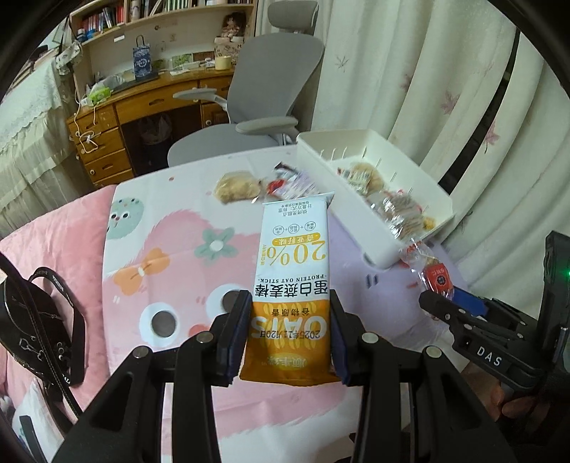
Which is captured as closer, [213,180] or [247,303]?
[247,303]

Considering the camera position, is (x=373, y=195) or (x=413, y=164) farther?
(x=413, y=164)

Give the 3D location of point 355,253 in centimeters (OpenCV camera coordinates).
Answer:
(12.4, 2.0, 36.8)

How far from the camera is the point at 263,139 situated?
0.925m

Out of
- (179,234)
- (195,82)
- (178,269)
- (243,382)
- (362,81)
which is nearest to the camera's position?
(243,382)

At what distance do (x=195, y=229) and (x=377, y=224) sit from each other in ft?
0.985

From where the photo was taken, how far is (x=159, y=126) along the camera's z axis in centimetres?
121.9

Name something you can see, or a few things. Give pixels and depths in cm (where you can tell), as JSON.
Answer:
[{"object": "wooden desk", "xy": [143, 118]}, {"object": "grey office chair", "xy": [257, 100], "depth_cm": 79.4}, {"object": "white bin", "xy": [388, 199], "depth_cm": 35.2}, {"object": "black bag", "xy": [36, 321]}]

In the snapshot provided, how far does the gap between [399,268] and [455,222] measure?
7.42 inches

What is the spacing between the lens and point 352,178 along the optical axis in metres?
0.447

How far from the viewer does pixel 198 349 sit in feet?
0.221

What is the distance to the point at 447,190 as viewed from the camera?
0.380 metres

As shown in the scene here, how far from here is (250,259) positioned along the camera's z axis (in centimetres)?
34.2

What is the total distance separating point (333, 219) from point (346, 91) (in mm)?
440

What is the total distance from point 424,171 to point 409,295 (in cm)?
28.8

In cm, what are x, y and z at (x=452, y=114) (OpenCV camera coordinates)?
(33.0, -24.8, 27.9)

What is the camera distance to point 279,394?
0.230 m

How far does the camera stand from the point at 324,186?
40.4 cm
